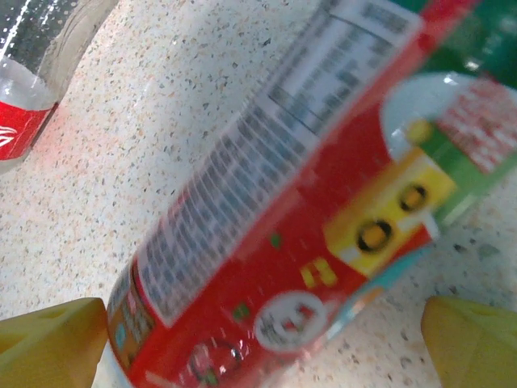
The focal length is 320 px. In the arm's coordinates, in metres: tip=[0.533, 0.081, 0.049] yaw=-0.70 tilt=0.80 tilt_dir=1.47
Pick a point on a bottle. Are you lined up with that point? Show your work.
Bottle: at (45, 34)
Going straight down, the gripper lands at: (264, 314)
Offset right in the picture ≈ -0.158 m
Offset up in the picture ≈ 0.155 m
Picture right, in the arm's axes = (cos(yaw), sin(yaw)) = (cos(-0.70), sin(-0.70)) = (0.765, -0.644)
Picture up, in the arm's axes = (-sin(yaw), cos(yaw)) = (0.644, 0.765)
Move = offset right × picture right + offset up × picture up = -0.158 × (0.765, -0.644) + 0.155 × (0.644, 0.765) = (-0.021, 0.220) m
Target = tip + move = (0.533, 0.081) + (-0.021, 0.220) = (0.512, 0.301) m
Distance to move = √((-0.021)² + 0.220²) = 0.221 m
Lined up (within 0.02 m)? 0.221 ≥ 0.02, so no
